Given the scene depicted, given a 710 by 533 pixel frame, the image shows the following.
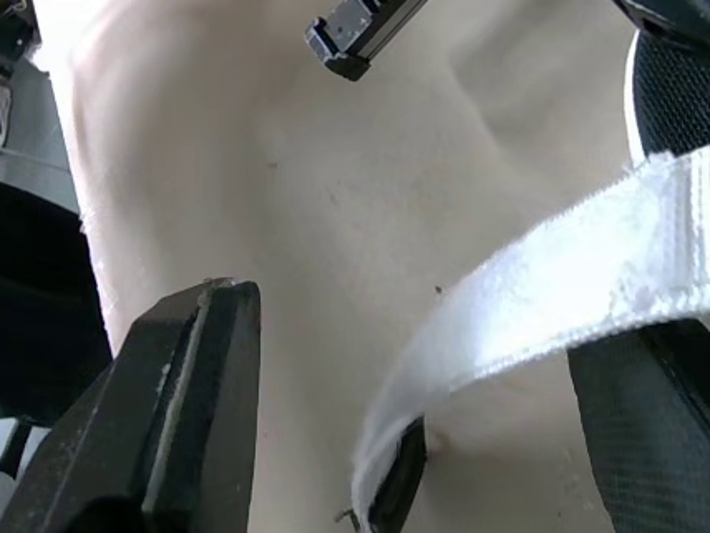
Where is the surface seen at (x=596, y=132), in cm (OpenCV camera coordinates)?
(4.7, -2.6, 12.7)

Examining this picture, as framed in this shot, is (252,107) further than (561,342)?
Yes

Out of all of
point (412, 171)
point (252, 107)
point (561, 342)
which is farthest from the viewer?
point (252, 107)

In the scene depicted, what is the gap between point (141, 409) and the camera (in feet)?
0.21

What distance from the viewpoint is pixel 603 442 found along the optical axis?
89mm

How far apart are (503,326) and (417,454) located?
0.202 ft

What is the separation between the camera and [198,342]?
73mm

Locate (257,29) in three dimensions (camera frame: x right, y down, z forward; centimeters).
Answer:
(-3.2, -7.8, 20.8)

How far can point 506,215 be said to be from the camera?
136 mm

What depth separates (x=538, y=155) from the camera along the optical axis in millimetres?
135

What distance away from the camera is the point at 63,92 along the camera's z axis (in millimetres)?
288

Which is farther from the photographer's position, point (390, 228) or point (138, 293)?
point (138, 293)

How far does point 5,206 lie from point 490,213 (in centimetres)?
77.9

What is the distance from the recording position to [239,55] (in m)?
0.21

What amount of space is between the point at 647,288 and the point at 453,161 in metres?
0.09

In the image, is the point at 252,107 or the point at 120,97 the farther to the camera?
the point at 120,97

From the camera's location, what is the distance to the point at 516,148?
0.14 m

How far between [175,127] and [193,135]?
0.01 m

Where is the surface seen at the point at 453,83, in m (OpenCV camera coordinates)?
(0.023, -0.043, 0.152)

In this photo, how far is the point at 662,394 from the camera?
0.07m

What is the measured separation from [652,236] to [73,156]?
256mm

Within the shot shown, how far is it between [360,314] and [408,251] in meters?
0.02

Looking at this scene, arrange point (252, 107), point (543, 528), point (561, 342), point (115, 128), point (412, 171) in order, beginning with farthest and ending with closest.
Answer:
point (115, 128), point (252, 107), point (412, 171), point (543, 528), point (561, 342)
